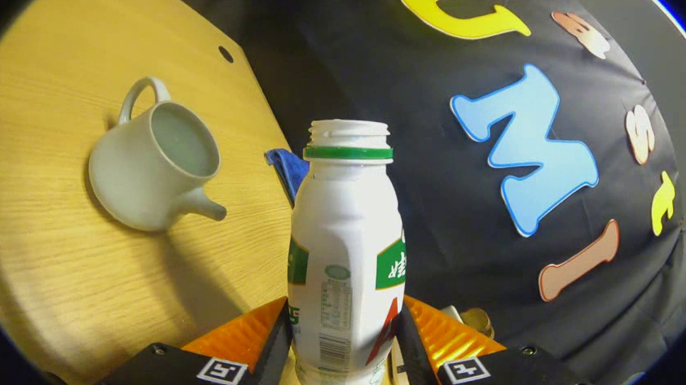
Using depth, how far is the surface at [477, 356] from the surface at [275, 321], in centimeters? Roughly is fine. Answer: 9 centimeters
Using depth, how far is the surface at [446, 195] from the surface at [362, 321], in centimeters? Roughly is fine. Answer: 43 centimeters
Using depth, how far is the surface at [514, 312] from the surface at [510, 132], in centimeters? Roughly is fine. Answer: 48 centimeters
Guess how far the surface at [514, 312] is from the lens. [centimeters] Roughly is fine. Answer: 47 centimeters
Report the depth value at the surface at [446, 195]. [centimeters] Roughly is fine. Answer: 48 centimeters
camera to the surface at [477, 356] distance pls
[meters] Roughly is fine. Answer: 0.07 meters
